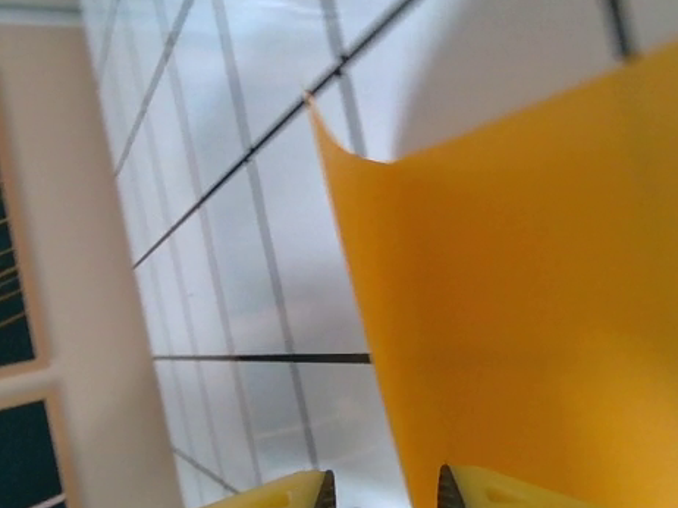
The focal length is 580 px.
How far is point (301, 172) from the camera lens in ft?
0.780

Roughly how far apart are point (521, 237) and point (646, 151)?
3.7 centimetres

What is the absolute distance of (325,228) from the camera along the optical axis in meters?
0.227

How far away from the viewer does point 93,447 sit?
630 millimetres

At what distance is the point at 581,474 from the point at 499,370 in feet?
0.106

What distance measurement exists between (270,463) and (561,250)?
259 millimetres

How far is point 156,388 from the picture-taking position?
2.158 ft

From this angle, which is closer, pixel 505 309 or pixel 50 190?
pixel 505 309

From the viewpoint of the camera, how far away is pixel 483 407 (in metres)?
0.158

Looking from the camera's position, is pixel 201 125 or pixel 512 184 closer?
pixel 512 184

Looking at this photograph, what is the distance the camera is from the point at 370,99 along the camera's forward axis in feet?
0.606

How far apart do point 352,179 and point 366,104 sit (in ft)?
0.086

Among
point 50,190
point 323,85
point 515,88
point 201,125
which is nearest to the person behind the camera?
point 515,88

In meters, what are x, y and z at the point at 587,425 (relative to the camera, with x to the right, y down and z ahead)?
(0.057, 0.039, 0.126)

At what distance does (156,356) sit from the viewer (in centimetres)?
62.3

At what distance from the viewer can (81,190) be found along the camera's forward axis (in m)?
0.667

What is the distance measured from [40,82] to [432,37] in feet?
2.101

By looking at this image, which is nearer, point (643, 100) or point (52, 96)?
point (643, 100)

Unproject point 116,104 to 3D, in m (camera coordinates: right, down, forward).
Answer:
(-0.211, -0.142, 0.574)

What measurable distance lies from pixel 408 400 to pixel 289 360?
0.373 feet

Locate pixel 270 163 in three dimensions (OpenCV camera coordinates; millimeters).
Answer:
(-30, -40, 264)

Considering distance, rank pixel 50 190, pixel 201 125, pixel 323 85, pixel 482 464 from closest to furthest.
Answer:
pixel 482 464 → pixel 323 85 → pixel 201 125 → pixel 50 190

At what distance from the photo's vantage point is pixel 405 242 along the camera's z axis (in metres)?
0.178
